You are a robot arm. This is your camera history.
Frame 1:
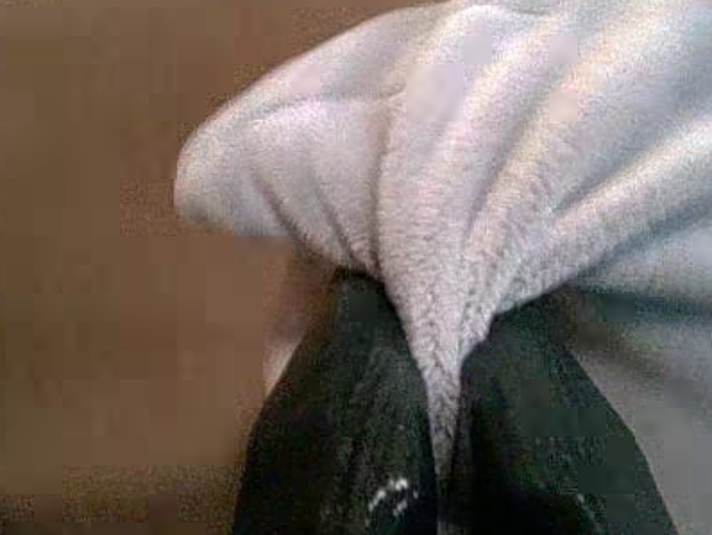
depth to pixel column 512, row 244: 7.9 centimetres
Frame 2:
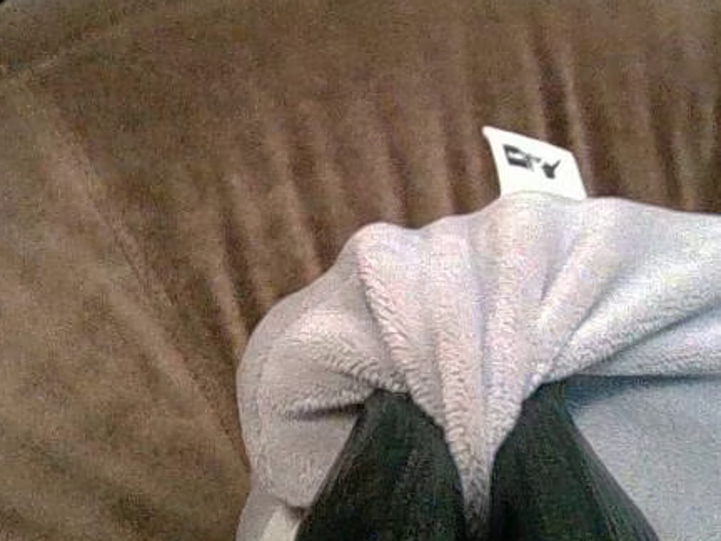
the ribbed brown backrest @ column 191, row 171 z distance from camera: 40.5 centimetres
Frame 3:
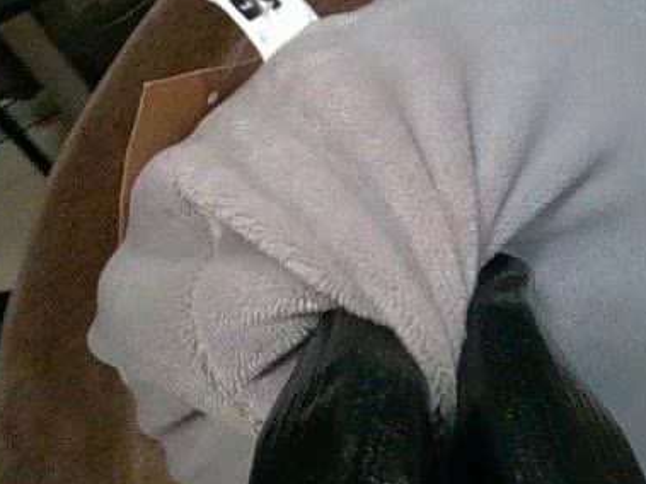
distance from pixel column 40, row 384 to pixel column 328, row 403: 28.2 centimetres
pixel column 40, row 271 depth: 33.5 centimetres
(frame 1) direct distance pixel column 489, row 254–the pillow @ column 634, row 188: 2.0 centimetres
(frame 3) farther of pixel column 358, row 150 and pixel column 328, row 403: Pixel column 358, row 150
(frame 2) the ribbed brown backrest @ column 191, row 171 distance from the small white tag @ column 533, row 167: 22.9 centimetres
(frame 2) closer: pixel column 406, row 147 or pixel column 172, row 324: Pixel column 172, row 324
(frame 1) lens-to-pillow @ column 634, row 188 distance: 8.3 centimetres
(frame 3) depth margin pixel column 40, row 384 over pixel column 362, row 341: 24.3 centimetres
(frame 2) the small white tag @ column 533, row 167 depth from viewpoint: 47.4 centimetres
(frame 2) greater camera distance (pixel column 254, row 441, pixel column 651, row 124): Pixel column 651, row 124
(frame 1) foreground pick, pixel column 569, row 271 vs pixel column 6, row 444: Pixel column 569, row 271
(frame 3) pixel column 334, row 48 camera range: 10.0 centimetres
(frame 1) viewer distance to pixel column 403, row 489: 6.3 centimetres
